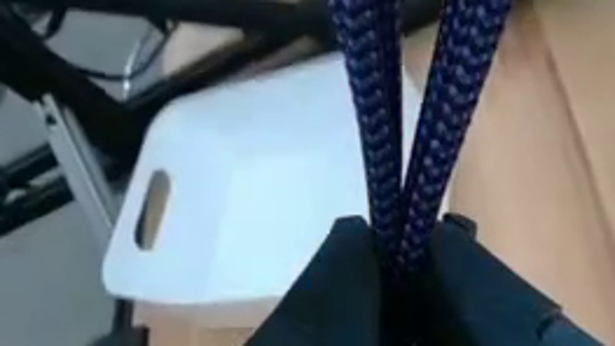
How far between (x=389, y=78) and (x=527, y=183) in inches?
13.87

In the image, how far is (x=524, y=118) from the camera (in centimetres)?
44.2

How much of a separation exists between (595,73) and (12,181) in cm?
53.8

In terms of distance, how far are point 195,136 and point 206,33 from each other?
187mm

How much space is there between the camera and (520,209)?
0.415m

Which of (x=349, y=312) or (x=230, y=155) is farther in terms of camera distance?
(x=230, y=155)

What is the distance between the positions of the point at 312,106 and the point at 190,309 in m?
0.146

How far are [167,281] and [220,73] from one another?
0.704ft

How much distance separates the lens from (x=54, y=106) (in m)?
0.573

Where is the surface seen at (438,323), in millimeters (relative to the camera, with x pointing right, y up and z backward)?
(14, -16, -83)

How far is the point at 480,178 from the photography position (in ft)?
1.443

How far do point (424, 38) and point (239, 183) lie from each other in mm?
163

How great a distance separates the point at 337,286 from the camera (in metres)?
0.082

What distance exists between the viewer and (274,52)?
0.602 m

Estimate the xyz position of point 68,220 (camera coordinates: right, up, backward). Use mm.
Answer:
(-214, -42, -689)

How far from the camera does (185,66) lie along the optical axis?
642 mm

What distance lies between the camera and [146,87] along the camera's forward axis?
637mm

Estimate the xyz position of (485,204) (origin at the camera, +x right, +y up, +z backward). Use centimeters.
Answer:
(10.1, -1.7, -43.0)

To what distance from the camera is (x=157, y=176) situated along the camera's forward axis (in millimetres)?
517
